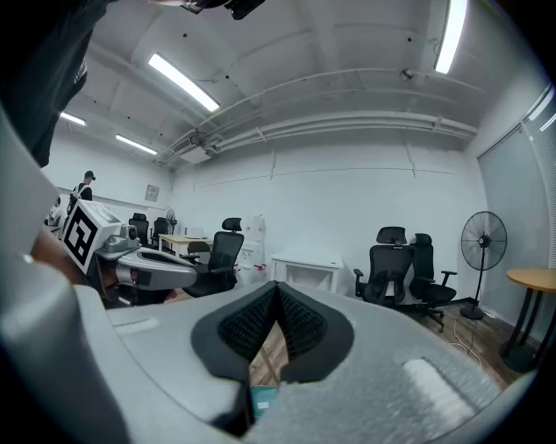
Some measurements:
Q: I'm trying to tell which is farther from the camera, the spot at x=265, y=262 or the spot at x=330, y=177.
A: spot at x=265, y=262
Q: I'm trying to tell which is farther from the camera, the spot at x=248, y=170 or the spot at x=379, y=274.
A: spot at x=248, y=170
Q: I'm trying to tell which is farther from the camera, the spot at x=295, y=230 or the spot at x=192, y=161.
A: spot at x=192, y=161
